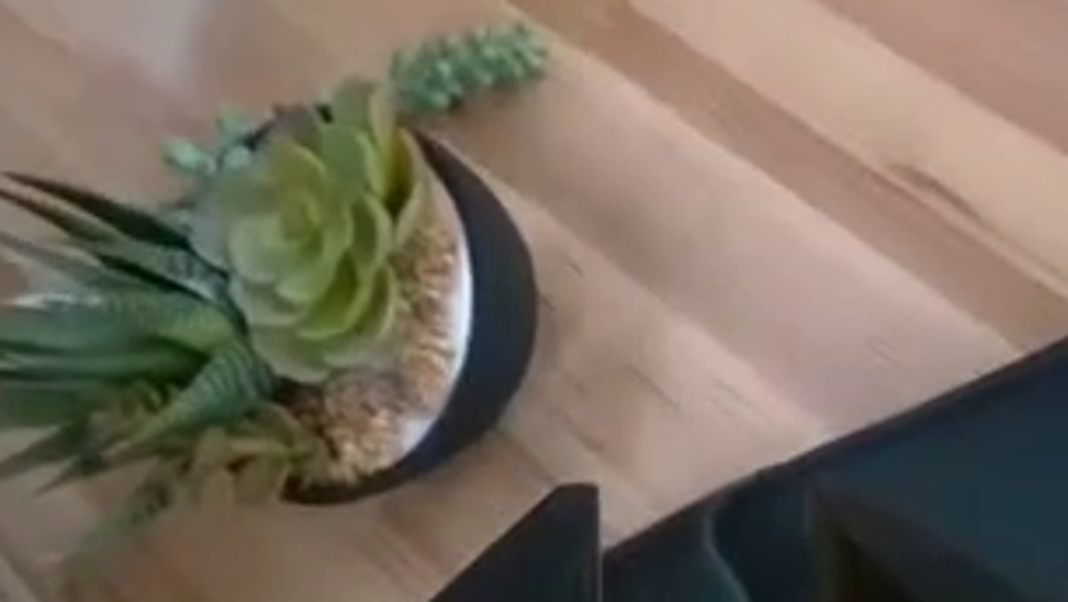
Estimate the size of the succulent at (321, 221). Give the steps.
Physical span ≈ 6.1 cm
Endpoints: (270, 131), (389, 340)
Apparent span = √((389 - 270)² + (340 - 131)²) = 241 px
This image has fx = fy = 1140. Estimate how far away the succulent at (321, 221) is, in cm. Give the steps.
Distance = focal length × physical span / apparent span = 1140 × 6.1 / 241 = 28.9 cm
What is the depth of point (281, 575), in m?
0.364
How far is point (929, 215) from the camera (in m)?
0.288
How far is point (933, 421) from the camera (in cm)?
26.0
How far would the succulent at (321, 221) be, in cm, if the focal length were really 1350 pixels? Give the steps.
Distance = focal length × physical span / apparent span = 1350 × 6.1 / 241 = 34.2 cm
